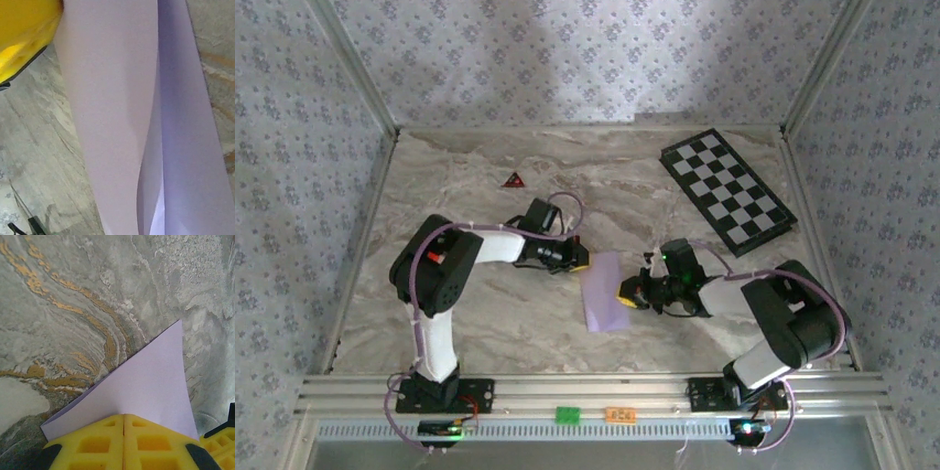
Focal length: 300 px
Operator: Check whether the distance from the camera to the paper @ [122, 97] is below 26 cm.
Robot: Yep
Operator: Depth estimate for the point at [36, 37], please. Give it in centimeters. Roughly is fine. Answer in a sentence.
Robot: In this image, the depth of the point at [36, 37] is roughly 14 cm.
Operator: What's farther from the viewpoint: the point at [131, 166] or the point at [171, 178]? Answer in a sentence.
Robot: In terms of distance to the camera, between the point at [131, 166] and the point at [171, 178] the larger belongs to the point at [131, 166].
Operator: How much larger is the depth of the point at [8, 207] than that of the point at [110, 181]? Give it in centimeters. Roughly is fine. Answer in a sentence.
Robot: Behind the point at [110, 181], at a greater camera distance, sits the point at [8, 207], by 58 cm.
